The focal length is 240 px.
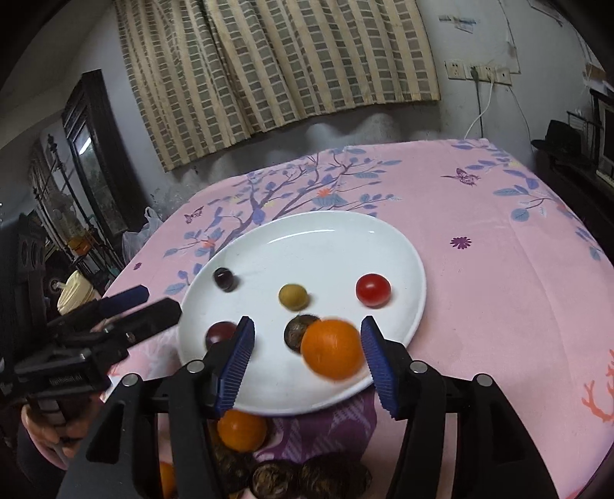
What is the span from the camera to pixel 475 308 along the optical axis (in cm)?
16.9

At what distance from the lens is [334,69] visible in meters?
0.68

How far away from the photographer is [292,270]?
280 millimetres

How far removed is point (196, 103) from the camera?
78.6cm

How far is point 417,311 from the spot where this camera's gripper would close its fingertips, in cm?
8.6

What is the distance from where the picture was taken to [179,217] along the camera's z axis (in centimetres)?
57.6

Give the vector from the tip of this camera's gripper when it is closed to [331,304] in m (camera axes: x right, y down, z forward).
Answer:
(0.022, 0.005, 0.099)

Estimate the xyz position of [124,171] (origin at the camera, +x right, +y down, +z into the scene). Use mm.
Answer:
(-1241, -607, 1145)

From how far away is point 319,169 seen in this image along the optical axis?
50.7 cm

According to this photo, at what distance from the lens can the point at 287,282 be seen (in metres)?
0.27

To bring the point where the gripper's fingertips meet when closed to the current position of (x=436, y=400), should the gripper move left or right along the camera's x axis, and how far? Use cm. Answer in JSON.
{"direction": "right", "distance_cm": 3.9}

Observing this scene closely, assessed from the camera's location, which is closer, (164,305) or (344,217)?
(164,305)

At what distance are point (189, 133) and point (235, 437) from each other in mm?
1269

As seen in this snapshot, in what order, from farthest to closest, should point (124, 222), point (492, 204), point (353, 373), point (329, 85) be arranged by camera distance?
point (124, 222) → point (329, 85) → point (492, 204) → point (353, 373)

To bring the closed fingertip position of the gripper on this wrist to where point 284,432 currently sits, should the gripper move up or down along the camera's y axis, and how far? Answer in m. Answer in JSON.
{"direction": "down", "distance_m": 0.093}

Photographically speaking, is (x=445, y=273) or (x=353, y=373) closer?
(x=353, y=373)

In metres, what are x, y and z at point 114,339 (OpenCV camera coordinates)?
(-0.097, 0.039, 0.083)

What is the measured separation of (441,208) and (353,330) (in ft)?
0.79

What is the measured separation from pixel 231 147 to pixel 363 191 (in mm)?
941

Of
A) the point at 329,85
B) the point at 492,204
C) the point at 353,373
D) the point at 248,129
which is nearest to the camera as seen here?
the point at 353,373

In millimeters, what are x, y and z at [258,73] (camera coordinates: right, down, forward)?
(-191, -722, 683)

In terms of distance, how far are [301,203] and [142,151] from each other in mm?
1428

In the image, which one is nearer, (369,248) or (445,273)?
(445,273)

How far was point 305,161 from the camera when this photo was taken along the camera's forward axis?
57.7cm

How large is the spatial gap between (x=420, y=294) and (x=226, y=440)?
0.605 ft

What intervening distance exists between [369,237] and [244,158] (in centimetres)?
103.1

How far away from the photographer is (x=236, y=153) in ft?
3.51
